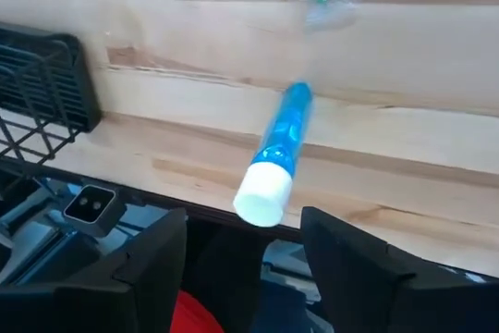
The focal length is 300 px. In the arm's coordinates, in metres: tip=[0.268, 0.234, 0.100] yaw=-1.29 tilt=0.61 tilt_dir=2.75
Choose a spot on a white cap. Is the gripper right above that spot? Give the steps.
White cap: pixel (263, 193)
Spot straight below the gripper: (256, 200)
Error right in the image ≈ 0.002 m
Error up in the image ≈ 0.005 m
Image right, in the arm's axes = (cos(yaw), sin(yaw)) = (cos(-1.29), sin(-1.29)) = (0.277, -0.961)
Image up, in the arm's axes = (-sin(yaw), cos(yaw)) = (0.961, 0.277)
Move = error right × image right + error up × image up = 0.002 × (0.277, -0.961) + 0.005 × (0.961, 0.277) = (0.005, -0.001) m
Target = tip + move = (0.268, 0.234) + (0.005, -0.001) = (0.273, 0.233) m
Distance to move = √(0.005² + (-0.001)²) = 0.005 m
Lined up (within 0.02 m)? 0.005 < 0.02, so yes
